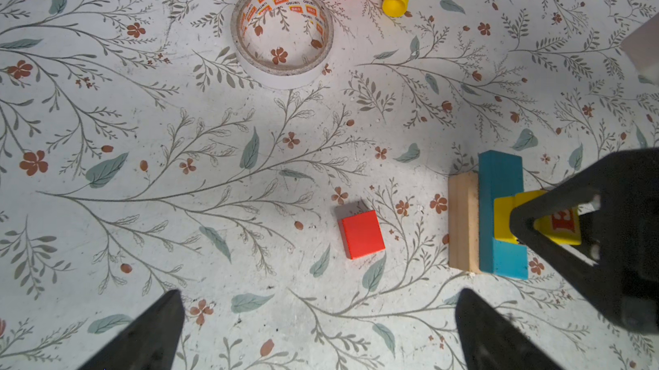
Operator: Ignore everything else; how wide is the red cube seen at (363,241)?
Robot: The red cube seen at (363,241): about 31 millimetres.
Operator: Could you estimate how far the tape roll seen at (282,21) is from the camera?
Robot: The camera is 274 millimetres from the tape roll seen at (282,21).
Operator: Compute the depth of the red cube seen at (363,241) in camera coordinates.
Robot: Roughly 220 millimetres from the viewpoint.
